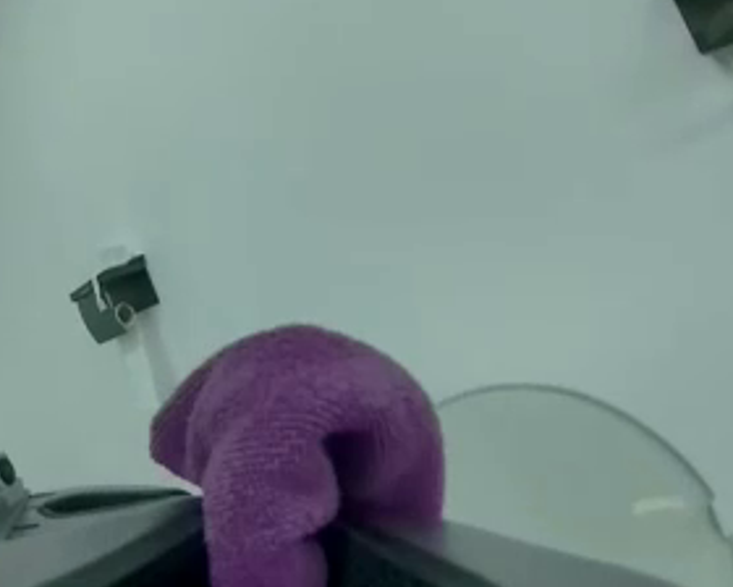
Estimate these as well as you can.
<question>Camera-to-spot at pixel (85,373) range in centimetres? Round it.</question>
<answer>90</answer>
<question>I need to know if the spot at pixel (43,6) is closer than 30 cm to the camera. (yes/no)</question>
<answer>No.</answer>
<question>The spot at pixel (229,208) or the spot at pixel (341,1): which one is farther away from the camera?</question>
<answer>spot at pixel (229,208)</answer>
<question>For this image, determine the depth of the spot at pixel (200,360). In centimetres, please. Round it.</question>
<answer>74</answer>
